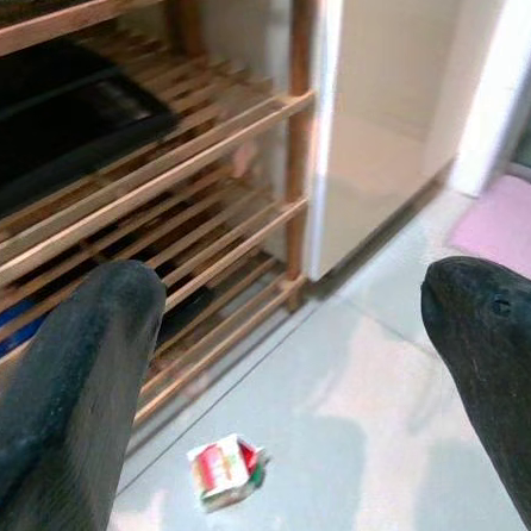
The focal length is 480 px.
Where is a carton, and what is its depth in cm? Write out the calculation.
Position in the image: (225, 470)
Endpoints: (218, 439), (241, 500)
Size in pixels = √((241 - 218)² + (500 - 439)²) = 65 px
Real size ≈ 9.6 cm
Depth = focal length · real size / size in pixels = 480 · 9.6 / 65 = 70.9 cm
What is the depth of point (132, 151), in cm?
55.0
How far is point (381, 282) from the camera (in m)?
1.00
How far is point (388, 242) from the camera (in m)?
1.09
